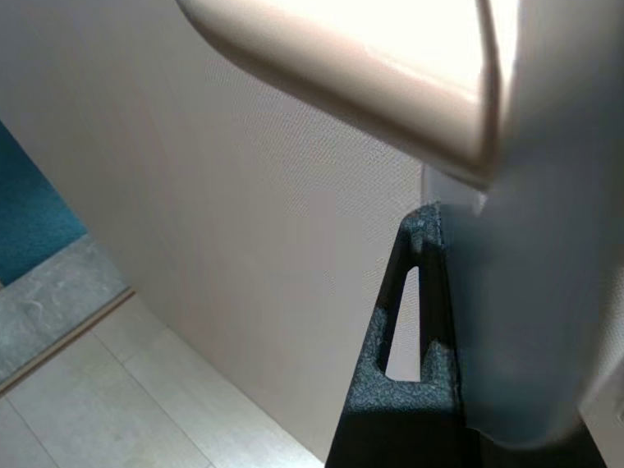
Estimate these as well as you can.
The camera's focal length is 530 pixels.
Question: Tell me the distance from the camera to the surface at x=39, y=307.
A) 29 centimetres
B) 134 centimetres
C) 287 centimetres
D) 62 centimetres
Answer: B)

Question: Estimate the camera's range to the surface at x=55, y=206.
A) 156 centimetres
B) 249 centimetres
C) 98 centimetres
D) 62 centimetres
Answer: A)

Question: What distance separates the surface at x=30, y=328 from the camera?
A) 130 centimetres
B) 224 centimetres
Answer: A)

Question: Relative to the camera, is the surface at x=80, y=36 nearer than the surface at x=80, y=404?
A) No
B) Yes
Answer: B)

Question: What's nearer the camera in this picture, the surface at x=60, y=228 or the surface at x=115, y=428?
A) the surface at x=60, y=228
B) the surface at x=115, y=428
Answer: B)

